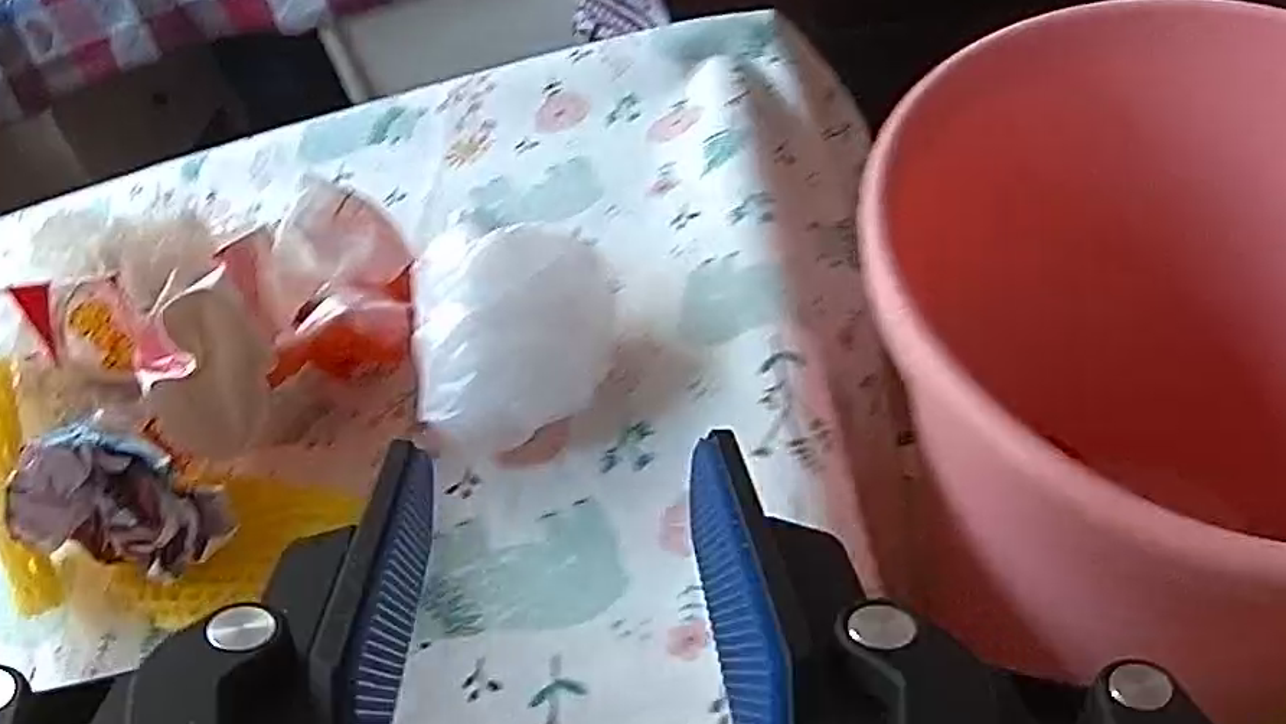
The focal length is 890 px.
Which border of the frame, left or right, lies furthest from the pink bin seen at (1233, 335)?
left
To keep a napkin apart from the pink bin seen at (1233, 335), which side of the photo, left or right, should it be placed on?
left
